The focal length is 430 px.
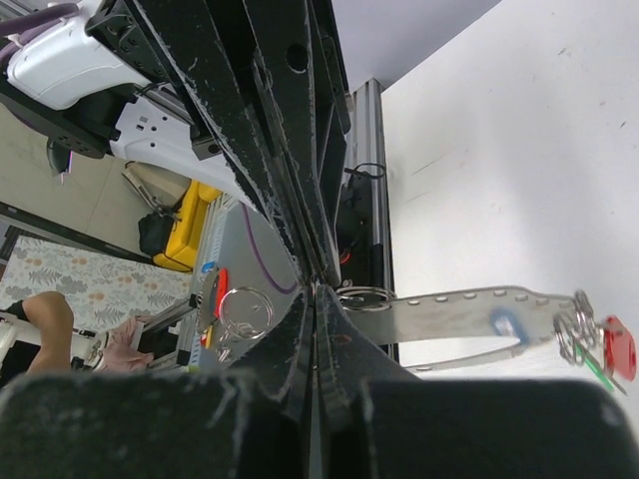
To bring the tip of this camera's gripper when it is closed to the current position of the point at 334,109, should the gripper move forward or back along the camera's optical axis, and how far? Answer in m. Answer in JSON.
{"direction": "forward", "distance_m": 0.044}

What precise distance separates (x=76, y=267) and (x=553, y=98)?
99.45 inches

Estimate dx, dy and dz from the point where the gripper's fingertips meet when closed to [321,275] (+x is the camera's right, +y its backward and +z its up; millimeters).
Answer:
(2, -13, 5)

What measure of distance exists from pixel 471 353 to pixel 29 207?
8.707 feet

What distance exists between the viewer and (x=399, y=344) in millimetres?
482

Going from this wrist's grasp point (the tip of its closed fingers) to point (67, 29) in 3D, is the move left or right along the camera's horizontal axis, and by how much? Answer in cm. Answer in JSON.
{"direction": "left", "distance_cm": 18.5}

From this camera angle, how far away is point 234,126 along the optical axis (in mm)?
152

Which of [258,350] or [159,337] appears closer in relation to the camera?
[258,350]

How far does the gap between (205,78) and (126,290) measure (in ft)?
8.443

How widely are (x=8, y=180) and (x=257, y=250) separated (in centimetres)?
223.6

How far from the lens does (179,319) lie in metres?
0.982

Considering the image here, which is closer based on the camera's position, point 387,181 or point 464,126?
point 464,126

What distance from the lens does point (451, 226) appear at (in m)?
0.493

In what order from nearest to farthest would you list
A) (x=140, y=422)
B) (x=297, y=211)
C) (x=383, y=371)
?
(x=140, y=422) → (x=383, y=371) → (x=297, y=211)

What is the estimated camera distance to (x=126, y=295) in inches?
96.52

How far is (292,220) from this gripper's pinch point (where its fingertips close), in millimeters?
29

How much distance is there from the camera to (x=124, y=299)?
7.985ft

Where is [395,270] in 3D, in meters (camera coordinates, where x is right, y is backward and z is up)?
(0.094, -0.531, -0.039)

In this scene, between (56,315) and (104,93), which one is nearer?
(104,93)

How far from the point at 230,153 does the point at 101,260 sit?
8.560ft

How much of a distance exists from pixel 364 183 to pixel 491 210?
223mm

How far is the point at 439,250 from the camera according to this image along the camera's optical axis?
1.612 ft

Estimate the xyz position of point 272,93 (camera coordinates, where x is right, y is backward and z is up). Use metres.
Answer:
(-0.017, -0.150, 0.051)

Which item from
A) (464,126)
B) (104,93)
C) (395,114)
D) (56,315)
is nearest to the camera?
(104,93)

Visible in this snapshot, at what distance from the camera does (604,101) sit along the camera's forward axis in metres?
0.412

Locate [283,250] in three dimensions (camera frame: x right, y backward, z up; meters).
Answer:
(-0.064, -0.755, -0.020)

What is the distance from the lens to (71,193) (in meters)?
2.524
